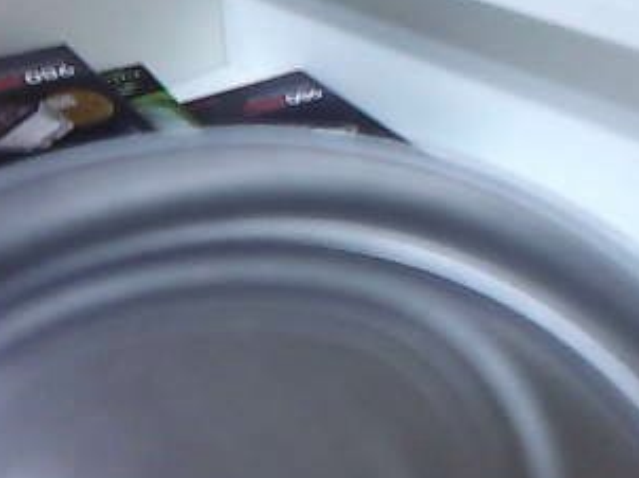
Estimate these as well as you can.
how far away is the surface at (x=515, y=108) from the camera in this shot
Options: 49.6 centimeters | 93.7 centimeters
49.6 centimeters
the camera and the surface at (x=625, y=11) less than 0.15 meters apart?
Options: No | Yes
No
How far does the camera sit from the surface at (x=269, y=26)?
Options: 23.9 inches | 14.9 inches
23.9 inches
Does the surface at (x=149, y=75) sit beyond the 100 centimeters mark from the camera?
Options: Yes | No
No
